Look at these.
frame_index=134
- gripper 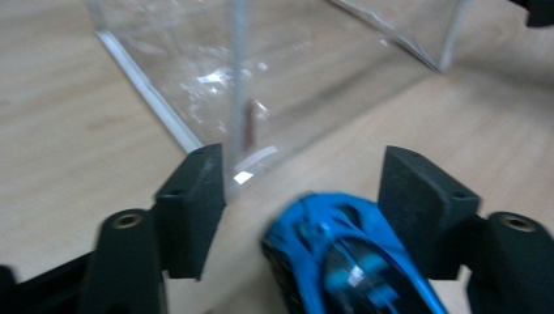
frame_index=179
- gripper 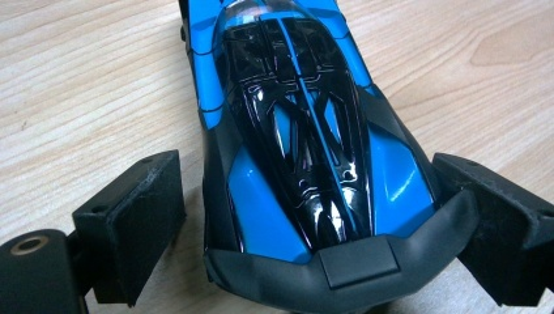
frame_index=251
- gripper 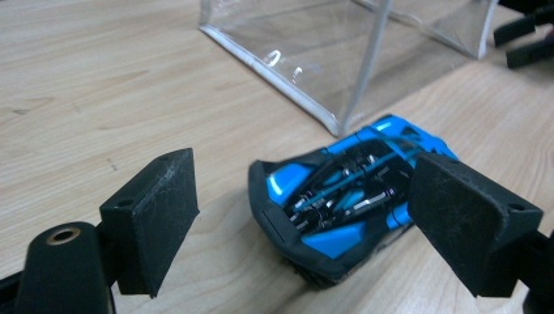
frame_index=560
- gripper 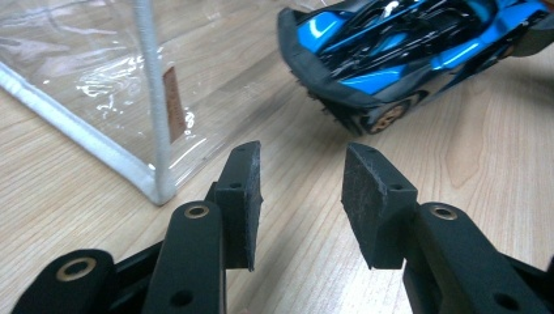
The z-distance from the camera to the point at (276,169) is 16.1 cm.
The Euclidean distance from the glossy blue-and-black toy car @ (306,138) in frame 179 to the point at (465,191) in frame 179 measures 4.4 cm.
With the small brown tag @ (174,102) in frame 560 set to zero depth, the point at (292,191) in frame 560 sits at 3.0 cm.
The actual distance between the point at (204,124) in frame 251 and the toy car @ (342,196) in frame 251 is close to 11.9 cm.
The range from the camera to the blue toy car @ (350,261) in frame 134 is 13.3 cm.
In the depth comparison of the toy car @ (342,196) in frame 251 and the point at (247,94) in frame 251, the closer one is the toy car @ (342,196) in frame 251.
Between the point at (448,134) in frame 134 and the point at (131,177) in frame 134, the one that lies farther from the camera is the point at (448,134) in frame 134.
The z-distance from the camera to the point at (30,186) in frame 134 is 16.5 cm.
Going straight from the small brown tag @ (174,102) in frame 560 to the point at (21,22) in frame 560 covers 18.0 cm.
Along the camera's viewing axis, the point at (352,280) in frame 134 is 12.6 cm out.
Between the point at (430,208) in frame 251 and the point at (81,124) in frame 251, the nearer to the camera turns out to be the point at (430,208) in frame 251.
